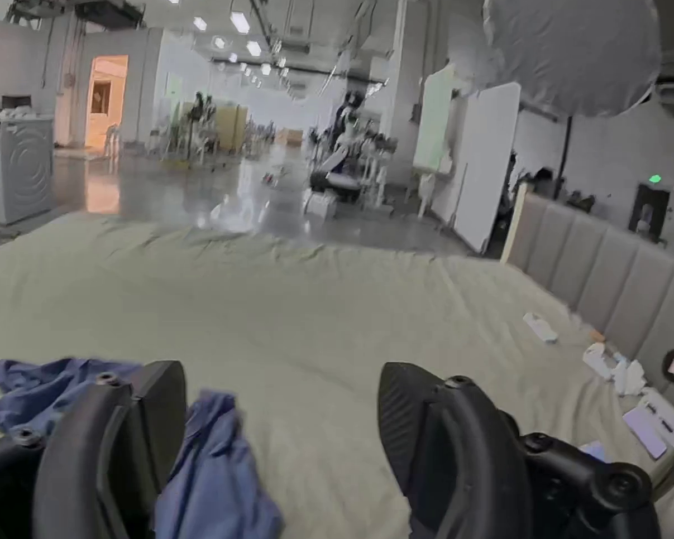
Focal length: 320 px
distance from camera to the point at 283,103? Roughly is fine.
23 ft

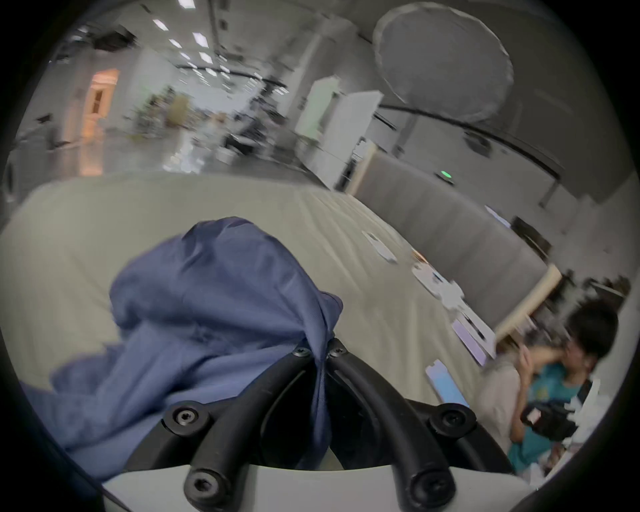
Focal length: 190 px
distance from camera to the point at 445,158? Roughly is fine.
19 ft

